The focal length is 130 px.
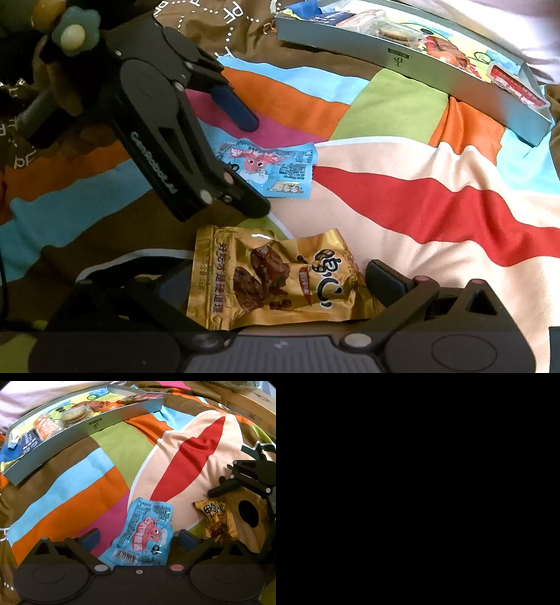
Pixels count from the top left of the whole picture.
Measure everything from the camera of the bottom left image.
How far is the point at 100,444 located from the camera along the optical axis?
0.18 metres

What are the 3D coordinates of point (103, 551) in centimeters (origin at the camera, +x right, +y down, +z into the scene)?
(-4.2, 5.9, 13.6)

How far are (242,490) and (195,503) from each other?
0.272ft

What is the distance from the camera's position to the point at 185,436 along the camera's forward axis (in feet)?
0.68

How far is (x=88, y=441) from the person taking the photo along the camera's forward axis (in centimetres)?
17.7

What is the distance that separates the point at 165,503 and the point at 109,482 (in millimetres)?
79

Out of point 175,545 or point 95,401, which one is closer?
point 175,545

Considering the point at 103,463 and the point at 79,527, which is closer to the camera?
the point at 79,527

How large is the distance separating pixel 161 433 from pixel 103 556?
0.22m

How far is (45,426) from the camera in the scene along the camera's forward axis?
5.76 inches

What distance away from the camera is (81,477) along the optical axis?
159 millimetres

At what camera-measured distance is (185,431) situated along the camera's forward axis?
0.754 feet

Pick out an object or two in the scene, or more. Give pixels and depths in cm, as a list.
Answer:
- gold snack packet (217,518): 15.4 cm
- shallow grey tray (96,425): 18.1 cm
- blue snack packet (145,536): 13.7 cm
- soft bedspread (106,453): 17.5 cm

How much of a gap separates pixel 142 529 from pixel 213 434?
228 millimetres

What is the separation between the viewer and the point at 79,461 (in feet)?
0.54

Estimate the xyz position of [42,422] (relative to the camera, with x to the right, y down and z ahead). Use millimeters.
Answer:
(-176, -141, 152)

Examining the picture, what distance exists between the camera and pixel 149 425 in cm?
21.6

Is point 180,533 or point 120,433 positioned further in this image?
point 120,433
